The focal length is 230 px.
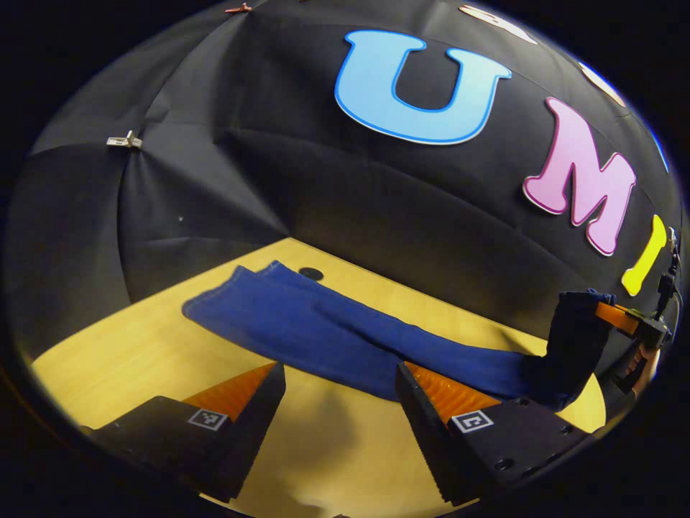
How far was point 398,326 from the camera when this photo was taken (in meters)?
0.384

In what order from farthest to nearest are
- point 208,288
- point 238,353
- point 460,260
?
point 460,260 > point 208,288 > point 238,353

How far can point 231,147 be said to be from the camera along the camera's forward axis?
0.473m

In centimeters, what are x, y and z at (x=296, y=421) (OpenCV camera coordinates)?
(-5.1, 19.3, 18.0)

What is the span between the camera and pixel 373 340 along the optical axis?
0.337 meters

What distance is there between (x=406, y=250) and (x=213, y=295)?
39.8cm

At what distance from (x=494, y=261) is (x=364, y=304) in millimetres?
293

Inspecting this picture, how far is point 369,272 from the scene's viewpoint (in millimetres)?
575

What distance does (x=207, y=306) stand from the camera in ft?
0.979

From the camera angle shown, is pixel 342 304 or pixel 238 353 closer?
pixel 238 353

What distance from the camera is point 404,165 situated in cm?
38.0

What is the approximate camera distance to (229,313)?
0.305 m

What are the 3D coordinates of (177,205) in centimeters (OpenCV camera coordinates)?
(-44.4, -16.3, 47.6)

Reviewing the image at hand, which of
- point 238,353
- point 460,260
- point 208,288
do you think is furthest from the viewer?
point 460,260

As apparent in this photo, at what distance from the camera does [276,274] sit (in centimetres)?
43.8

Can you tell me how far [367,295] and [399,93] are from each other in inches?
17.92

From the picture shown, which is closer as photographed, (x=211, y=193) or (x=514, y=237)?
(x=514, y=237)

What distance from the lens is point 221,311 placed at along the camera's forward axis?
0.302m

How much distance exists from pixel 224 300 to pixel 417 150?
436 millimetres

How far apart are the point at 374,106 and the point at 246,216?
44.8 centimetres

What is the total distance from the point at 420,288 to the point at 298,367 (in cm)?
38.1

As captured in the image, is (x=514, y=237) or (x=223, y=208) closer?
(x=514, y=237)

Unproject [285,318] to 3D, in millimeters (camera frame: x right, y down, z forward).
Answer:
(-92, 104, 337)
